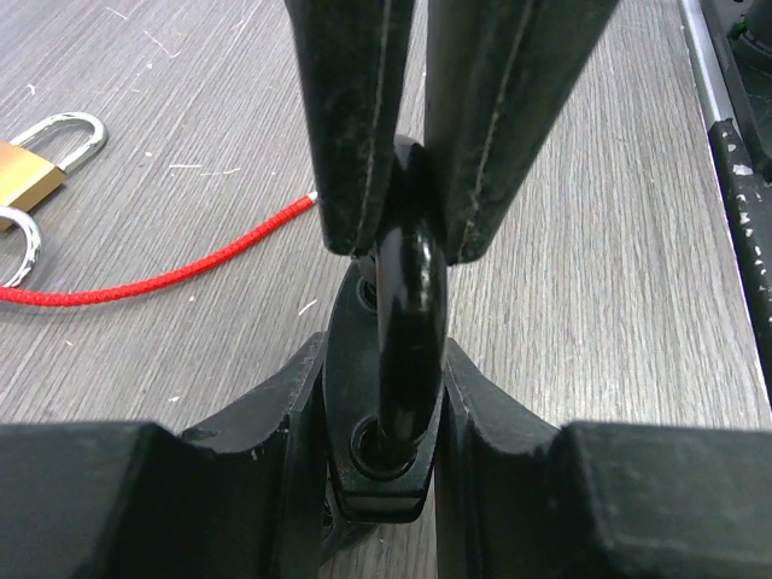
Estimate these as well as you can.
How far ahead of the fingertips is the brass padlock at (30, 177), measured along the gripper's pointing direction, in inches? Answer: 4 in.
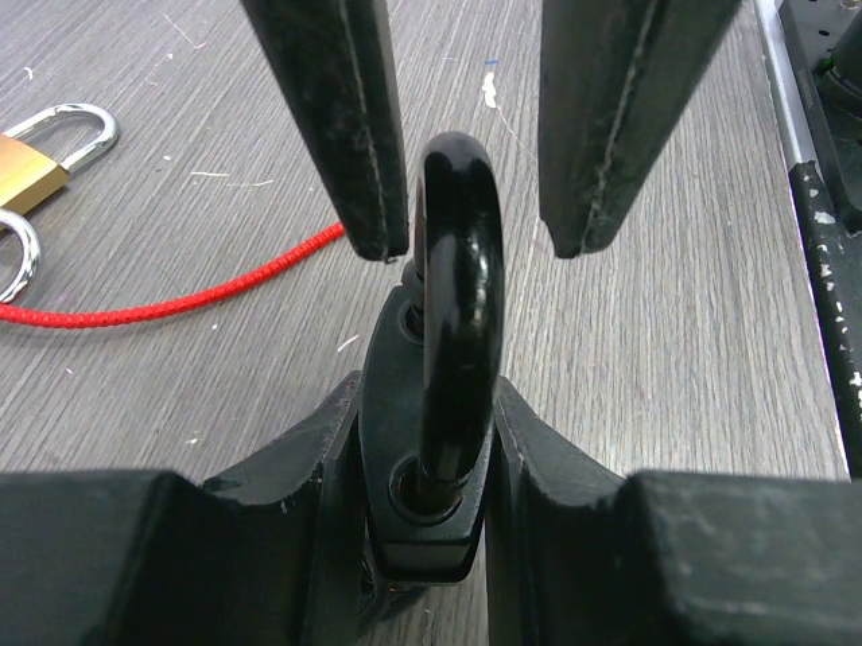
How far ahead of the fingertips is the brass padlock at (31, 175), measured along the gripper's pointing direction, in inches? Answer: 4 in.
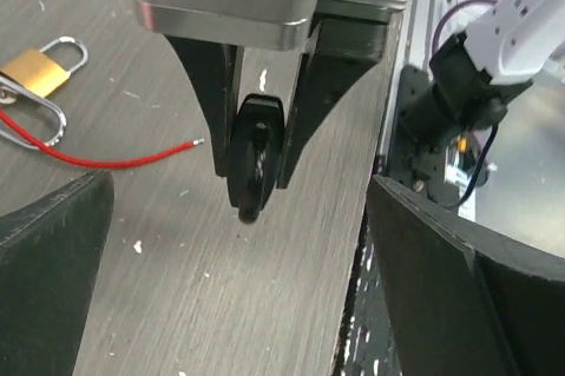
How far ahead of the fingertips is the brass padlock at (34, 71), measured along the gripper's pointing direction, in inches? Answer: 9 in.
